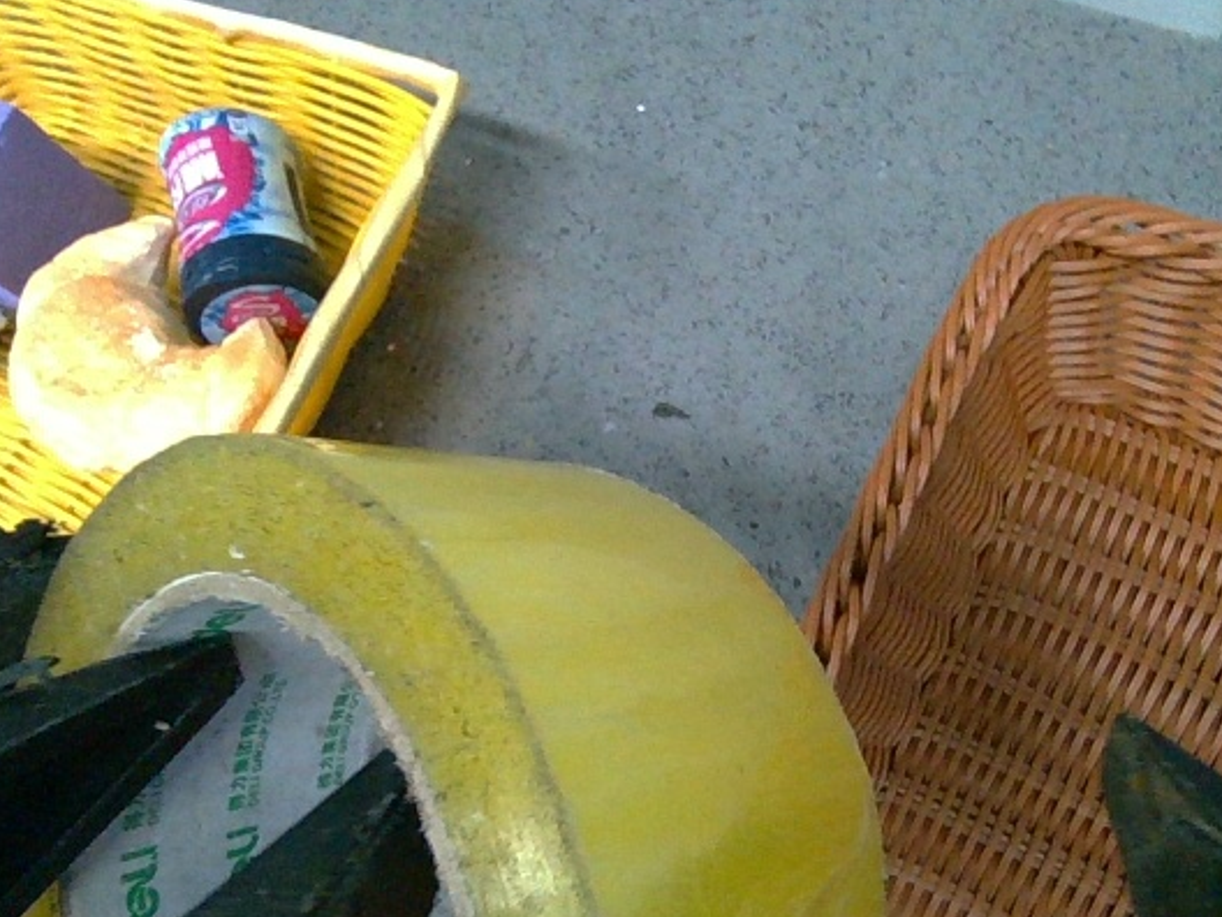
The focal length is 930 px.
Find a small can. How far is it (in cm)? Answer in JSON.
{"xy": [232, 167], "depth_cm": 32.0}
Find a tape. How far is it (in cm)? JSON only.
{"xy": [607, 716], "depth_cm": 8.1}
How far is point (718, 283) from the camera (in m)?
0.337
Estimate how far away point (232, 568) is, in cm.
9.6
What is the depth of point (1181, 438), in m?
0.281
